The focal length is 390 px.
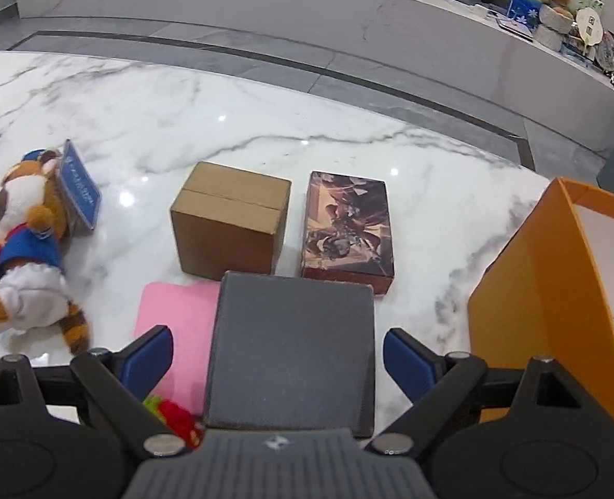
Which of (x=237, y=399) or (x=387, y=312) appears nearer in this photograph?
(x=237, y=399)

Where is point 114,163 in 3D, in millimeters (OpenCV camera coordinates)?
(-163, -73, 296)

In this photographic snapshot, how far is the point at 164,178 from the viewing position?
292 millimetres

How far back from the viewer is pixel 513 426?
0.057 m

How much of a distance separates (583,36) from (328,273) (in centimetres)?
165.3

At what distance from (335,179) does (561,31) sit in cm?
150.5

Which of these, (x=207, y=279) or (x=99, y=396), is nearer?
(x=99, y=396)

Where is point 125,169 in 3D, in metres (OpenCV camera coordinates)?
(-0.149, -0.066, 0.292)

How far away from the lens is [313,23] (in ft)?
4.413

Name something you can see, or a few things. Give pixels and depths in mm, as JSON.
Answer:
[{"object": "grey box", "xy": [291, 347], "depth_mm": 161}, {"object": "orange bin", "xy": [540, 284], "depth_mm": 171}]

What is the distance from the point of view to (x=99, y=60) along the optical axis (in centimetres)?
41.4

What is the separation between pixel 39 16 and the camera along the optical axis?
1.561 meters

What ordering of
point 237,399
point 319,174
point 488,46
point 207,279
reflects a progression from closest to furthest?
point 237,399, point 207,279, point 319,174, point 488,46

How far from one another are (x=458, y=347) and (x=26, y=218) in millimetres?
275

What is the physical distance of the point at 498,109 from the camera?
1.327 m

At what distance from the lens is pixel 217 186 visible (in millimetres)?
210

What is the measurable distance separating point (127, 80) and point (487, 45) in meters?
1.319

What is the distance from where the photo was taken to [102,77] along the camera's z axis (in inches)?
15.21
